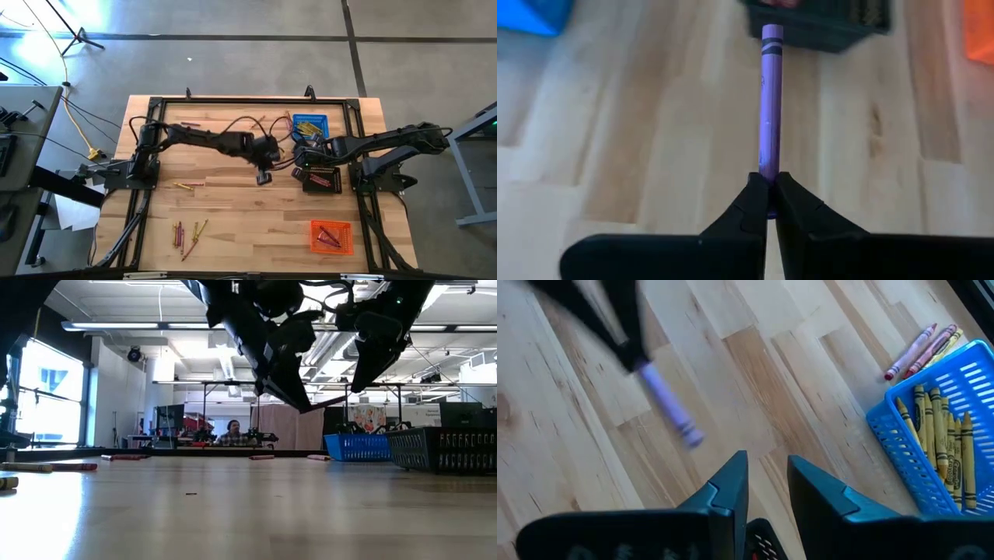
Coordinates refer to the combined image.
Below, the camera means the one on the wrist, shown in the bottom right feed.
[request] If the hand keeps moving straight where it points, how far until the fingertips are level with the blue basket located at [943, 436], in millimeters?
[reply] 128 mm
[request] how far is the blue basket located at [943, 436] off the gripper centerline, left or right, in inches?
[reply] 7.0 in right
